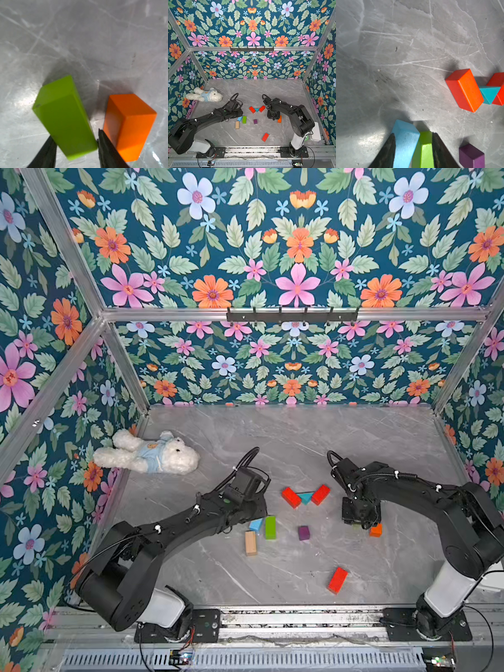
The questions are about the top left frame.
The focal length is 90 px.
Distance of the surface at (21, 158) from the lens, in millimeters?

113 millimeters

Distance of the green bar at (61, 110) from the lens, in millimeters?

64 millimeters

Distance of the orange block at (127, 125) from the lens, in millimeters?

81 millimeters

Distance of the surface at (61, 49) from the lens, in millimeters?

74 millimeters

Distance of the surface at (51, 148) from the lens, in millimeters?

77 millimeters

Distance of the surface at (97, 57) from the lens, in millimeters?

84 millimeters

